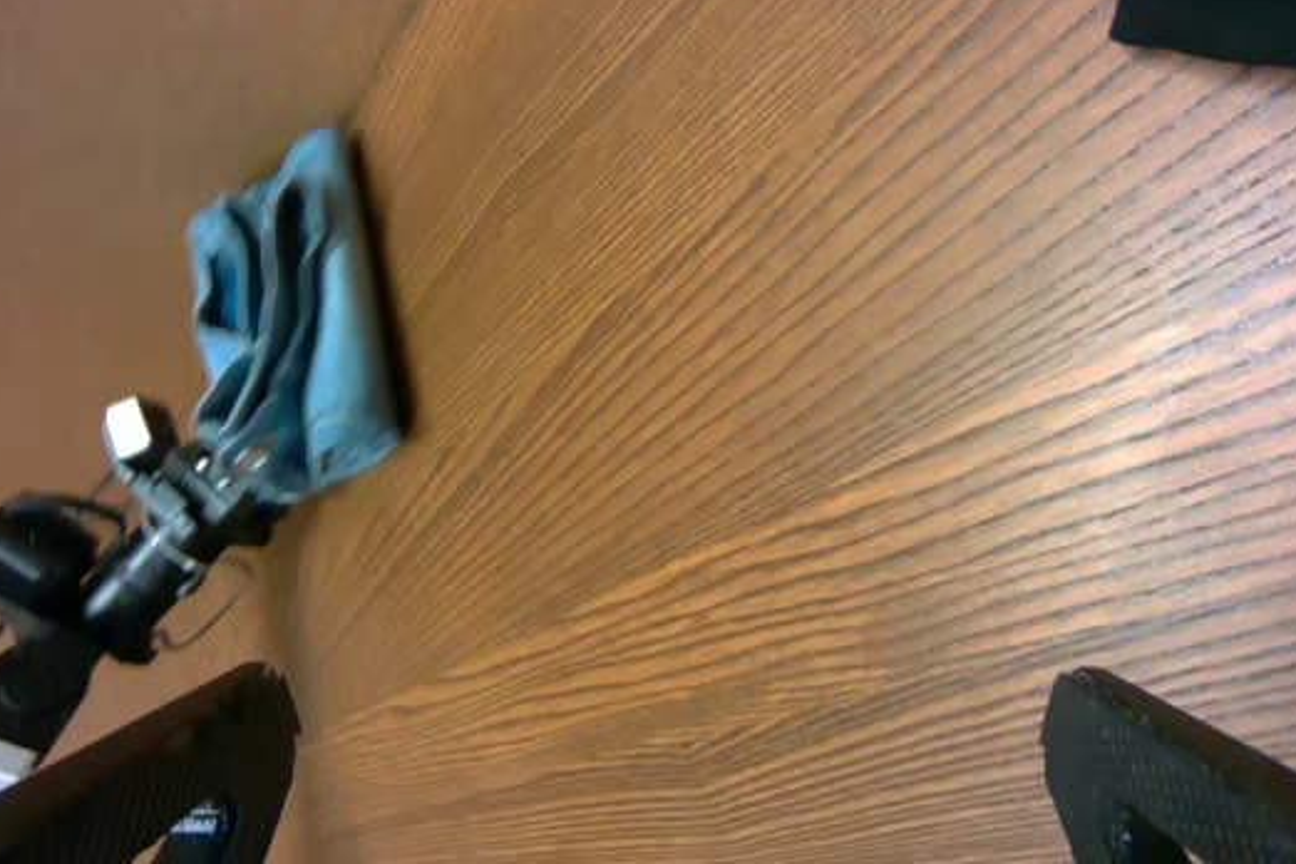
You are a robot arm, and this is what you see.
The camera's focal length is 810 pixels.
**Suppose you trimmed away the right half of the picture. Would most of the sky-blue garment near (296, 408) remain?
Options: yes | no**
yes

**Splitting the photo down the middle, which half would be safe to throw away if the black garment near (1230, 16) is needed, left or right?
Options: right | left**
left

